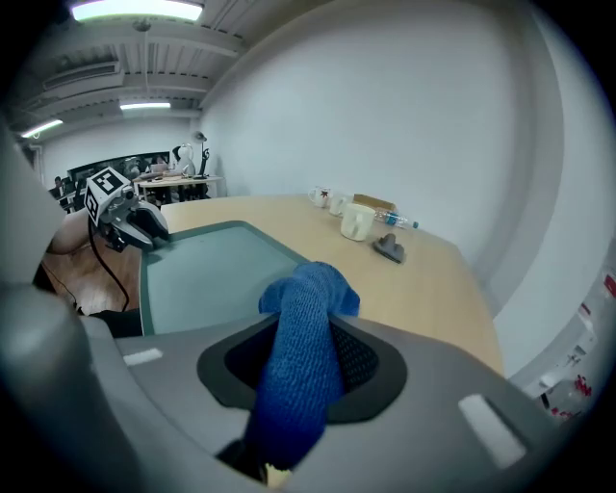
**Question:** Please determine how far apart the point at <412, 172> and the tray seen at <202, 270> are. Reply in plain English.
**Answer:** ~97.6 cm

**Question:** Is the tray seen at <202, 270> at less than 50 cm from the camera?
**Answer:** Yes.

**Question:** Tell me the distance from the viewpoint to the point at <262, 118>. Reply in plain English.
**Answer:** Close to 136.5 cm.

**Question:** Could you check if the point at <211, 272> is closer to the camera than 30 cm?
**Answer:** Yes.

